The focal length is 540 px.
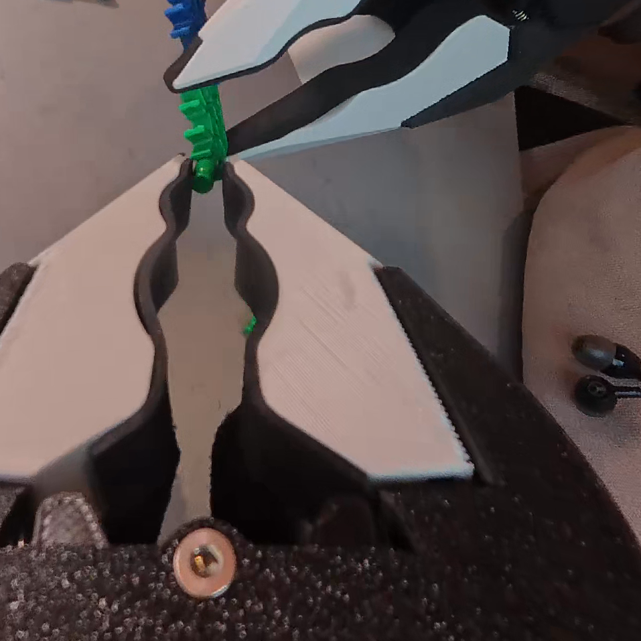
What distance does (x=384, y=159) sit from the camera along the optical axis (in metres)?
0.269

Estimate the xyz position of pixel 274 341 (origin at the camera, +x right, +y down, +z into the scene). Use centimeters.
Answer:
(-0.8, 0.2, 8.4)

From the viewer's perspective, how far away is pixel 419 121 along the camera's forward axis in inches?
7.13

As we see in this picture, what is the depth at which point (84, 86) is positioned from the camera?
20.7 cm

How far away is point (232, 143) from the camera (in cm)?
15.7

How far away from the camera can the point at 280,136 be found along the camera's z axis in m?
0.157

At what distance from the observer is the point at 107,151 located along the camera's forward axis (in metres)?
0.203

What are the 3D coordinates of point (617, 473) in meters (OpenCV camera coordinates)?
(0.091, 0.045, 0.208)

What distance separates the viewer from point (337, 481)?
0.072 meters

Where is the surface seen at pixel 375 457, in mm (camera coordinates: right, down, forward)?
(6, 16, 72)

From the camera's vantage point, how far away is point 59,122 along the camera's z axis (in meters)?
0.197

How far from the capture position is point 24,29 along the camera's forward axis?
20.2 cm
